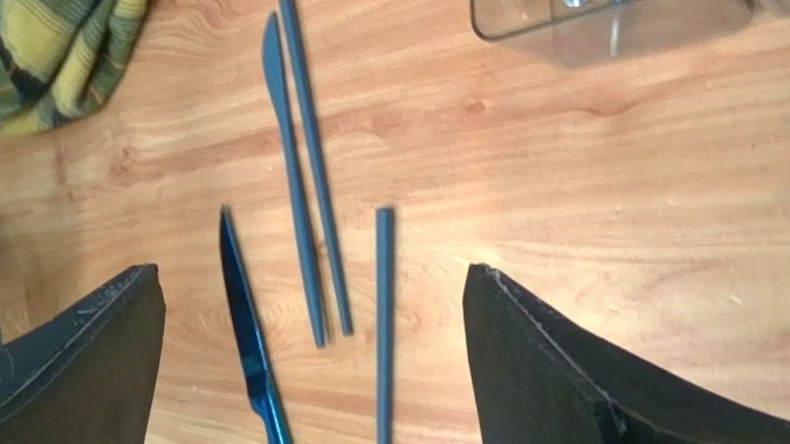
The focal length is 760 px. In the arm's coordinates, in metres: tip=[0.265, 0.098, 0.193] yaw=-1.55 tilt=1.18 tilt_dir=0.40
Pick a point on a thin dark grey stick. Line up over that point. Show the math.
Thin dark grey stick: pixel (288, 0)
Spot straight below the gripper: (641, 289)
Gap right in the picture ≈ -0.178 m
Gap up in the picture ≈ 0.163 m
Picture right, in the arm's axes = (cos(yaw), sin(yaw)) = (cos(-1.55), sin(-1.55)) = (0.021, -1.000)
Picture up, in the arm's axes = (-sin(yaw), cos(yaw)) = (1.000, 0.021)
Move = gap right × picture right + gap up × picture up = -0.178 × (0.021, -1.000) + 0.163 × (1.000, 0.021) = (0.159, 0.181) m
Target = tip + move = (0.265, 0.098) + (0.159, 0.181) = (0.424, 0.279) m
Distance to move = √(0.159² + 0.181²) = 0.241 m
Lined up already (within 0.02 m)? 0.241 ≥ 0.02, so no
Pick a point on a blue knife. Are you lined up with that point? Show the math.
Blue knife: pixel (235, 281)
Spot straight below the gripper: (641, 289)
Gap right in the picture ≈ -0.227 m
Gap up in the picture ≈ 0.010 m
Picture right, in the arm's axes = (cos(yaw), sin(yaw)) = (cos(-1.55), sin(-1.55)) = (0.021, -1.000)
Picture up, in the arm's axes = (-sin(yaw), cos(yaw)) = (1.000, 0.021)
Move = gap right × picture right + gap up × picture up = -0.227 × (0.021, -1.000) + 0.010 × (1.000, 0.021) = (0.005, 0.227) m
Target = tip + move = (0.265, 0.098) + (0.005, 0.227) = (0.270, 0.325) m
Distance to move = √(0.005² + 0.227²) = 0.227 m
Lined up (within 0.02 m)? 0.227 ≥ 0.02, so no
